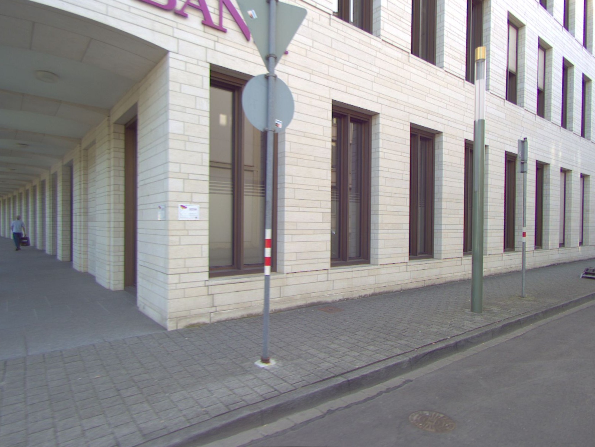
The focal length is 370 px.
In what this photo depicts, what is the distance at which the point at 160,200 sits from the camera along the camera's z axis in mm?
5082

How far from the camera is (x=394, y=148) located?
790 centimetres

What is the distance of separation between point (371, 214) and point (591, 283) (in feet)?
21.5

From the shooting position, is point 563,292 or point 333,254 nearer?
point 333,254

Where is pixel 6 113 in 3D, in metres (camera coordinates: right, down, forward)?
(-6.74, -2.44, 8.52)

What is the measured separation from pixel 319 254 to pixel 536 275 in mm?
7587

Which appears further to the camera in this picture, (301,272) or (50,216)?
(50,216)

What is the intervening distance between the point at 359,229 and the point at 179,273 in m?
4.10

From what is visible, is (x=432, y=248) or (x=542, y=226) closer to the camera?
(x=432, y=248)

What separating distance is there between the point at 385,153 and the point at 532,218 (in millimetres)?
9201

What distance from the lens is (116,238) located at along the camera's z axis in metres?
7.82

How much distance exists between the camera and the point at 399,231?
8.08 metres

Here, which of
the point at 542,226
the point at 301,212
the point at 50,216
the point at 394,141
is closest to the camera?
the point at 301,212

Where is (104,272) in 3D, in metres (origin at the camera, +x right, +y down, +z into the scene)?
(-4.17, 1.02, 7.93)

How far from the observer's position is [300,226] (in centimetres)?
635

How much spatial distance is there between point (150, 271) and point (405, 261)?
5447 millimetres

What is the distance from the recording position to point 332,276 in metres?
6.80

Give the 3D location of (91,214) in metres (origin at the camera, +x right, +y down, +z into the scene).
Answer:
(-5.59, -0.24, 9.95)

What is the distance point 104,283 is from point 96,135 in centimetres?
331

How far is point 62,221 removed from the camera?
13628mm

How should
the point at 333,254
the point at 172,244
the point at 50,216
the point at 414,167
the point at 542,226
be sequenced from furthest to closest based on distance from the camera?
the point at 50,216 > the point at 542,226 > the point at 414,167 > the point at 333,254 > the point at 172,244

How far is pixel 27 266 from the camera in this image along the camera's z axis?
11539 mm

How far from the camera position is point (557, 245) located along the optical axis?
1435 cm
